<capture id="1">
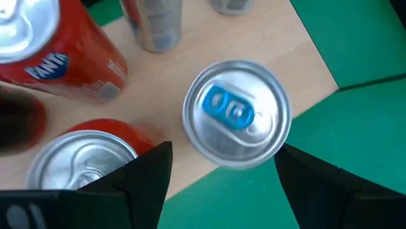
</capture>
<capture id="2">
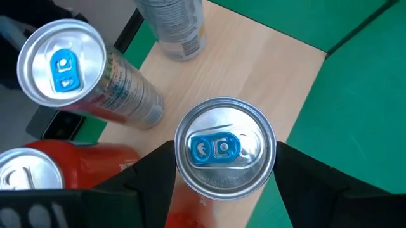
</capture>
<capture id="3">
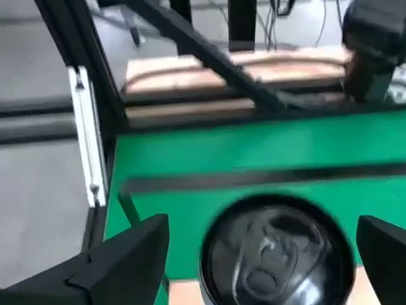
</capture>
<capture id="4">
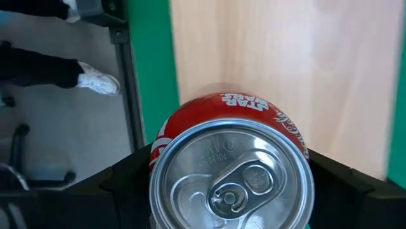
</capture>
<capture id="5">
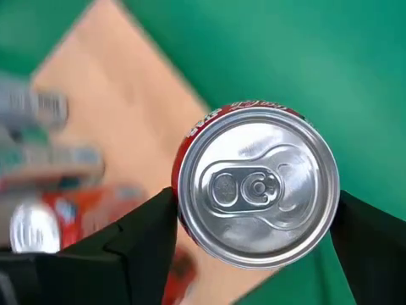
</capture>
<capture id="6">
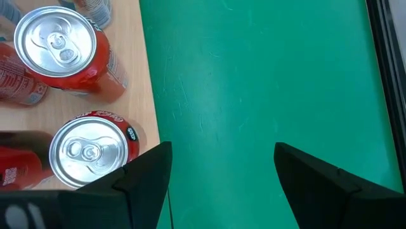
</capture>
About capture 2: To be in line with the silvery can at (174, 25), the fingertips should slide 36 mm to the left.
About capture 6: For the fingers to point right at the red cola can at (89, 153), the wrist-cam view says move down.
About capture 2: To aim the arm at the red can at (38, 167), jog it 104 mm to the left and 13 mm down.
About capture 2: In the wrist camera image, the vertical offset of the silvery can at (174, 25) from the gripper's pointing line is 66 mm up.
